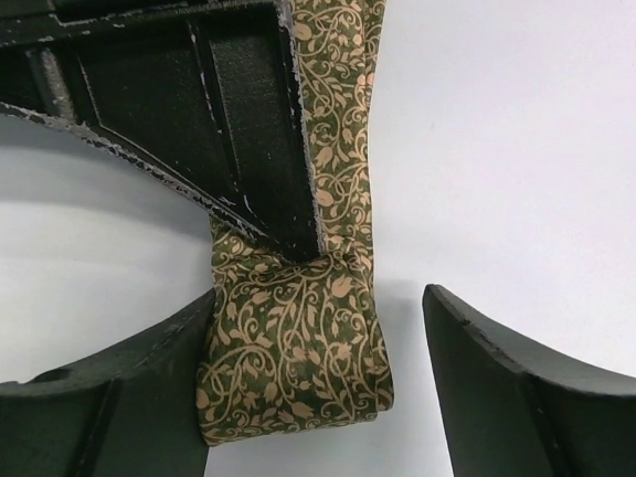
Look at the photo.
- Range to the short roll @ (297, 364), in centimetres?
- 12.0 cm.
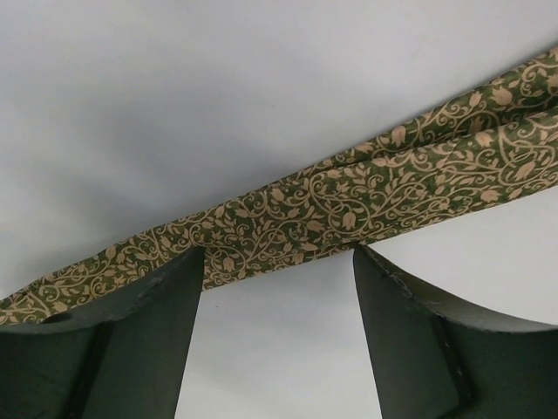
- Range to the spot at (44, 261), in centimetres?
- 18.0 cm.
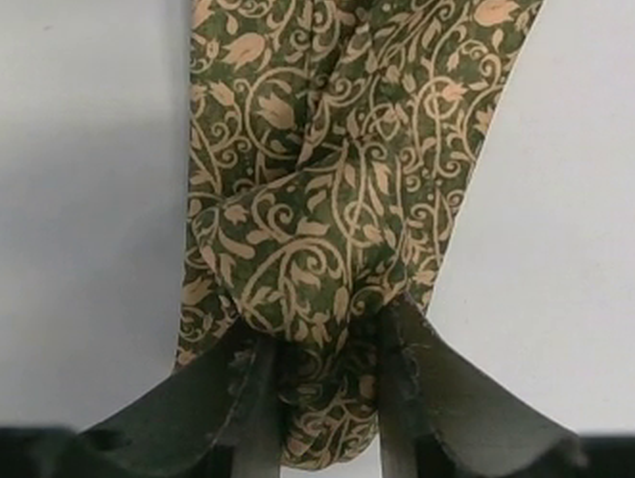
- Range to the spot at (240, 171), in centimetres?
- 15.4 cm.
